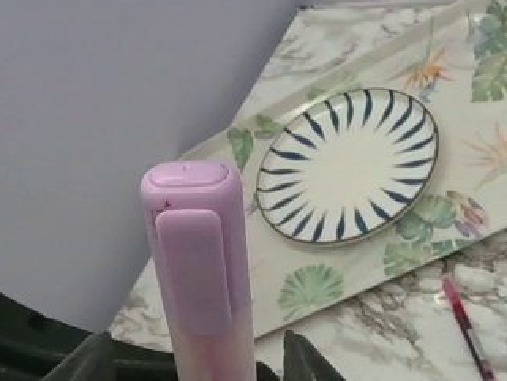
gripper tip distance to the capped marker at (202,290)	0.6 inches.
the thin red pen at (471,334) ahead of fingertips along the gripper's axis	8.4 inches.
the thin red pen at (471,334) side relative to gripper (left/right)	Right.
